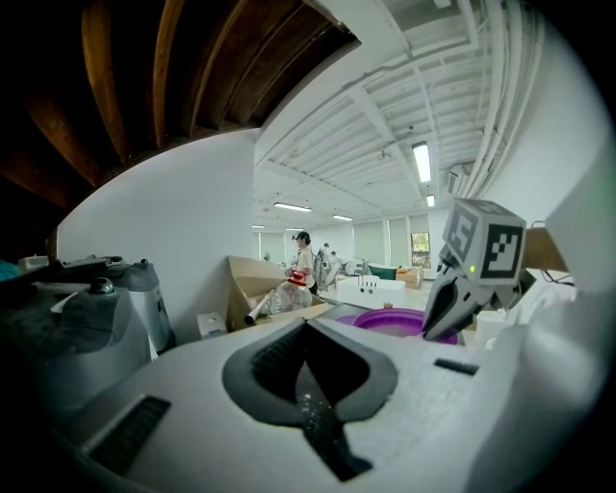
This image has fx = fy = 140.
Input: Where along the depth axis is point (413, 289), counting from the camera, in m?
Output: About 3.65 m.
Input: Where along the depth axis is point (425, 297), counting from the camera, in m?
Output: About 2.96 m.
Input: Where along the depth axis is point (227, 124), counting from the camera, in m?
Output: About 1.01 m.
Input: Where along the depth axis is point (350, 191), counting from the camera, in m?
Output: About 3.50 m.
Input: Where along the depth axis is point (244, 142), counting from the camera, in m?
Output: About 1.28 m.
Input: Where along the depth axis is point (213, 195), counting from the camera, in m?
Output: About 1.10 m.
